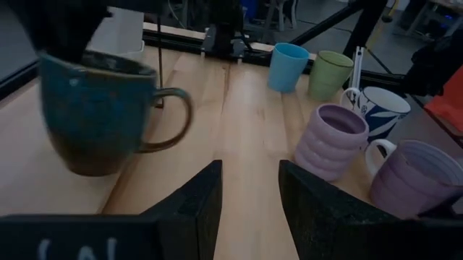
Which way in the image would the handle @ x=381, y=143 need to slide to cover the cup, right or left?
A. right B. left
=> B
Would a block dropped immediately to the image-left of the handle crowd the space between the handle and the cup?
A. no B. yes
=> B
